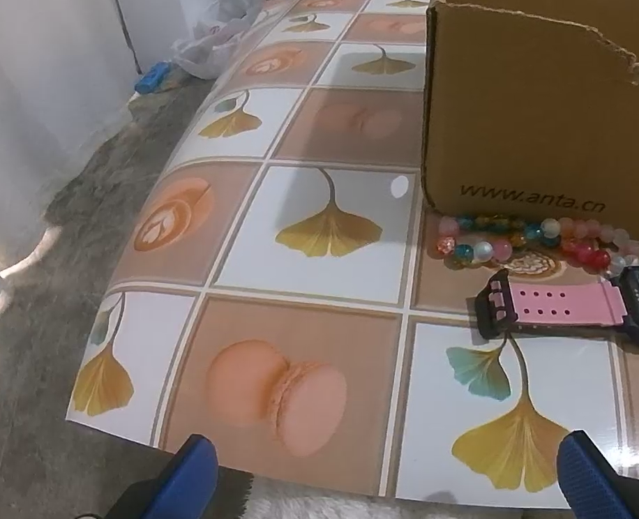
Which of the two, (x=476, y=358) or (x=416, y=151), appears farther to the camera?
(x=416, y=151)

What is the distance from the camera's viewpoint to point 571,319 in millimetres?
159

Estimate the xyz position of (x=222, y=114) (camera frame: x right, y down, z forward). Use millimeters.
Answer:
(-78, -114, 318)

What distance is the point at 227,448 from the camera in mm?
158

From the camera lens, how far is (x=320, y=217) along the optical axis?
23.0 cm

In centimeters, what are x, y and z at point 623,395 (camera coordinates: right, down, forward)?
(12.8, 5.4, 14.1)

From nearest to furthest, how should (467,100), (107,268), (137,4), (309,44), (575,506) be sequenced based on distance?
(575,506)
(467,100)
(309,44)
(107,268)
(137,4)

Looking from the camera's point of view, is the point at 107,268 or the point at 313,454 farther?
the point at 107,268

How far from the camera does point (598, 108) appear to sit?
15.6cm

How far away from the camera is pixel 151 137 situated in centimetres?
123.2

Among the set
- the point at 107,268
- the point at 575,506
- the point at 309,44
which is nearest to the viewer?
the point at 575,506

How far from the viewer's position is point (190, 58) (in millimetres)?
1332

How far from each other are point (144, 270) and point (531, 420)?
0.679 ft

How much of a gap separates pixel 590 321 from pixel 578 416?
1.70 inches

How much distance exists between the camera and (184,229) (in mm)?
240

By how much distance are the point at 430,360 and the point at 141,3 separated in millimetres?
1722

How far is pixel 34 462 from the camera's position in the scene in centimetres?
63.6

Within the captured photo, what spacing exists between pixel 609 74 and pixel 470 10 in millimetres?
67

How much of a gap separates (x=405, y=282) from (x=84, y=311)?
863 millimetres

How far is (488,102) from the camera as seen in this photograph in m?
0.169

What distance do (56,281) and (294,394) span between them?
994 millimetres

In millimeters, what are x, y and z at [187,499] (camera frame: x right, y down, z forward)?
(-34, 55, 87)
